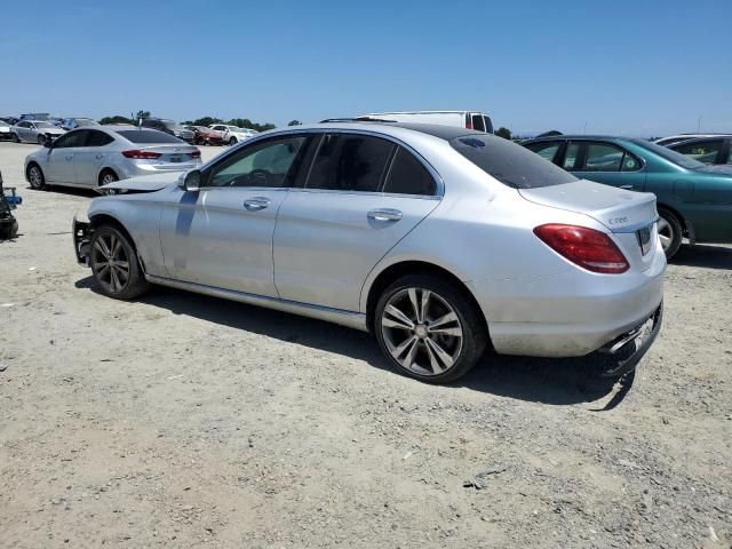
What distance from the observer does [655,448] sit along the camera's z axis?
328 cm

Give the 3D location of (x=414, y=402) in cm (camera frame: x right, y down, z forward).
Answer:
(30, 78, 378)

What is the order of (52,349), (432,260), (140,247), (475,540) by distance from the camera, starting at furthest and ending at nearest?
1. (140,247)
2. (52,349)
3. (432,260)
4. (475,540)

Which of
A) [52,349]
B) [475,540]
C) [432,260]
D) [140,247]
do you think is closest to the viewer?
[475,540]

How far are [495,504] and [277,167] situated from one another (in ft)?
9.69

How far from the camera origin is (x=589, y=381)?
13.5 feet

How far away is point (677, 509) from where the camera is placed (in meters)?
2.77

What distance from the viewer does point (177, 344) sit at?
4.73 meters

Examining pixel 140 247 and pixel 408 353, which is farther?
pixel 140 247

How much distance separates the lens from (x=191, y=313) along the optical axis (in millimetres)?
5484

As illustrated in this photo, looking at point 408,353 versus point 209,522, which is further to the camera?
point 408,353

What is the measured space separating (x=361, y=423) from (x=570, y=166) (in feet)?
19.9

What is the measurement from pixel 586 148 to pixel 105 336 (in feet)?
20.9

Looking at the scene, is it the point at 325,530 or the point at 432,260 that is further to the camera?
the point at 432,260

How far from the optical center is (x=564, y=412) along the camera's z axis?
3688 mm

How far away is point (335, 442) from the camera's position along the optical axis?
132 inches

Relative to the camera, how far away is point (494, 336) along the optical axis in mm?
3723

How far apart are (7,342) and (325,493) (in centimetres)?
319

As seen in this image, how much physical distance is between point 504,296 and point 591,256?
20.7 inches

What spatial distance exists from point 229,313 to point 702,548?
4.00m

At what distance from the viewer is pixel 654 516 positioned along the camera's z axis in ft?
8.93

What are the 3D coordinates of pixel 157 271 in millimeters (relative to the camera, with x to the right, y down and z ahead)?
(-1822, -25, 5422)

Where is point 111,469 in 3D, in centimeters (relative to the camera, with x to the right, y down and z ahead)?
(-125, 96, 306)
